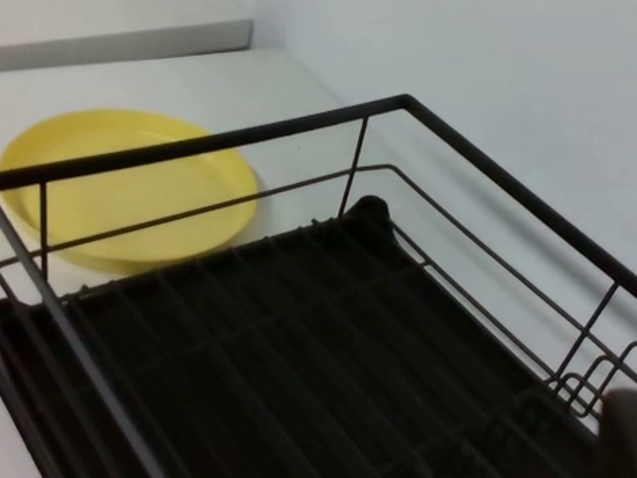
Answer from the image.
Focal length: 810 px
Estimate depth: the point at (251, 439). Around 447 mm
Tell me whether the point at (597, 45) is closer to the camera than the point at (357, 188). (Y/N) Y
I want to know how far the point at (416, 469) is from the camera. Around 456 mm
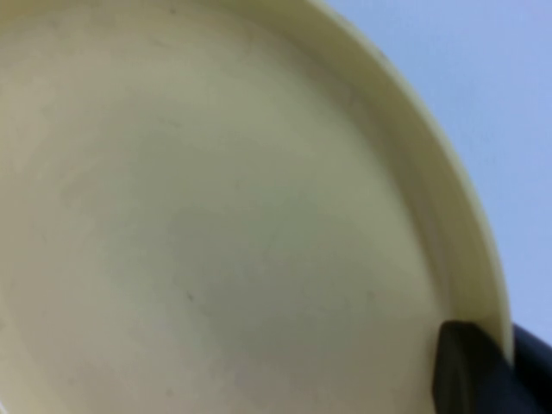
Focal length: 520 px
Estimate depth: the point at (463, 144). Around 273 mm
I want to know how far the point at (145, 46) is from the camera. Around 135 mm
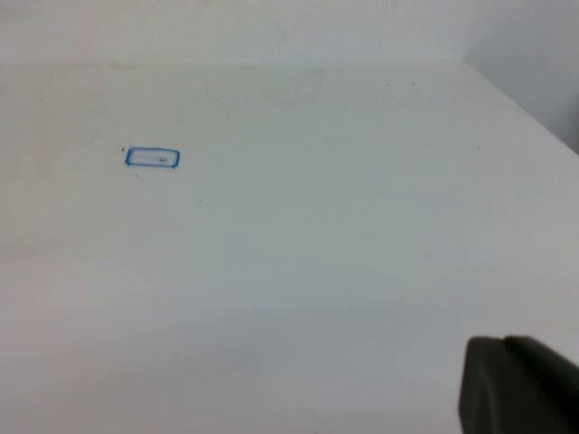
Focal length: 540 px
Estimate depth: the point at (450, 161). Around 437 mm
I want to know how far the point at (466, 68) is from the camera. Around 576 mm
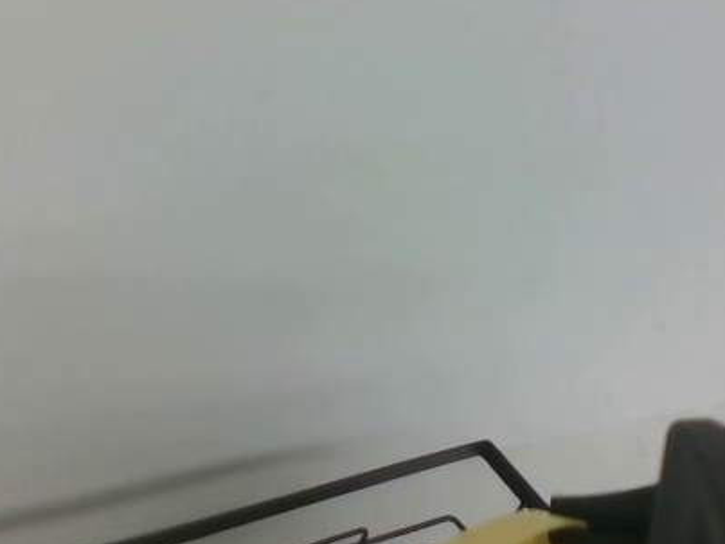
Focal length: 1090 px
Estimate depth: the point at (196, 96). Around 436 mm
I want to know how far the point at (328, 193) is from the camera. Around 505 mm
